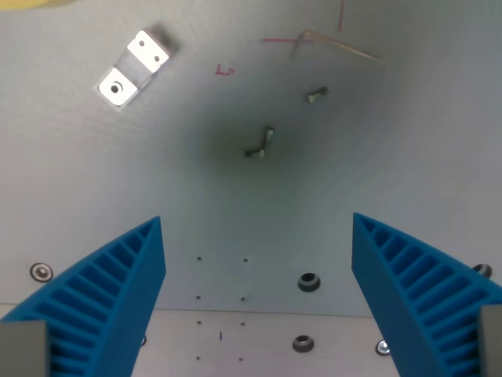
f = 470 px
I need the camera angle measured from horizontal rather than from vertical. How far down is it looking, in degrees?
68°

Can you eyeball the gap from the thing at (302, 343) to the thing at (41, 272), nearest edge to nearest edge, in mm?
204mm

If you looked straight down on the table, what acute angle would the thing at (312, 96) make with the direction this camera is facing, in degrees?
67°

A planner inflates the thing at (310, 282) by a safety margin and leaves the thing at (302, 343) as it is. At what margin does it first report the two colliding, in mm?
43mm

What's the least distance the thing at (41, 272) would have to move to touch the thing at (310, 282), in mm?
194mm

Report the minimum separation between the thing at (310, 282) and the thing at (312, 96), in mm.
138mm

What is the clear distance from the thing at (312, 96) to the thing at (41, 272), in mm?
237mm

